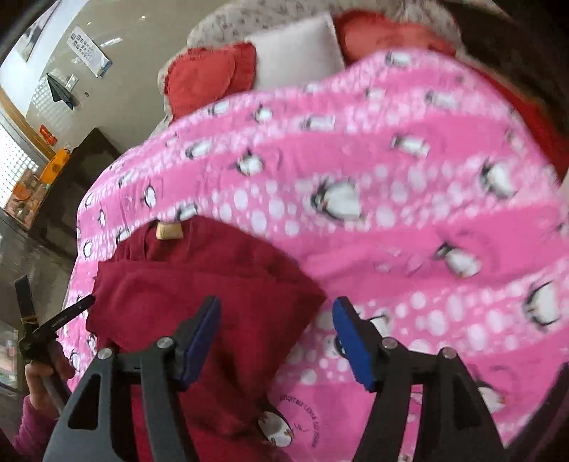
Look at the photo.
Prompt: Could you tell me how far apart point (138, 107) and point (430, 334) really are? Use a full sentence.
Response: The actual distance between point (138, 107) and point (430, 334) is close to 170.1 centimetres.

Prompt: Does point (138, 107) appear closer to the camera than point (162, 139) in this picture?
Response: no

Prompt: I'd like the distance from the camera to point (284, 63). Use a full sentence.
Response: Point (284, 63) lies at roughly 48.9 centimetres from the camera.

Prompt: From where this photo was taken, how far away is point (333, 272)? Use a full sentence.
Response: The camera sees point (333, 272) at a depth of 18.7 centimetres.

